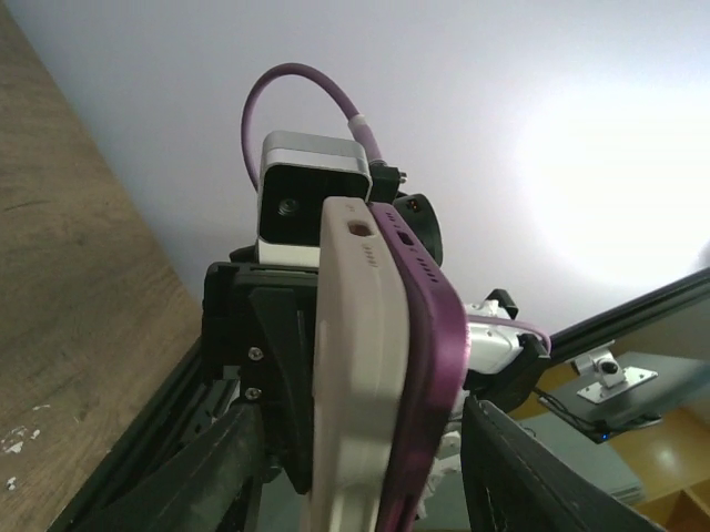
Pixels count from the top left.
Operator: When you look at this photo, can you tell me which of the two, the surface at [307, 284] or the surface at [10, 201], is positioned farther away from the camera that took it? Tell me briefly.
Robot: That would be the surface at [10, 201].
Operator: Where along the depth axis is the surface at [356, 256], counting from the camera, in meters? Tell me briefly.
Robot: It's roughly 0.090 m from the lens.
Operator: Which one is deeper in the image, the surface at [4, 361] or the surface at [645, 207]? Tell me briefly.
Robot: Probably the surface at [645, 207].
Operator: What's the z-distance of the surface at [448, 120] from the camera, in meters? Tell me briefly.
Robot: Roughly 0.694 m from the viewpoint.
